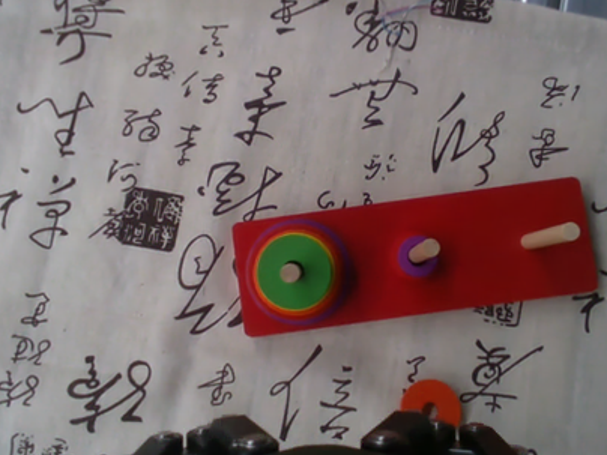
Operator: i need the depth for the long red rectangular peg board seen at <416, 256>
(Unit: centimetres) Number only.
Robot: 30.6
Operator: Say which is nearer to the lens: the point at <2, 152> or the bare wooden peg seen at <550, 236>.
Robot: bare wooden peg seen at <550, 236>
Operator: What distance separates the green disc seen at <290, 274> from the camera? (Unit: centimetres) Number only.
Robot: 29.7
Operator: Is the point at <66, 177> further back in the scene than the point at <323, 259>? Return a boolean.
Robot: True
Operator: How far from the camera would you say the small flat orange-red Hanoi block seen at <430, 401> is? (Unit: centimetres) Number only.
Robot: 33.5
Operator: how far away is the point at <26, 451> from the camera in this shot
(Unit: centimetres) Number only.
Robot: 34.6
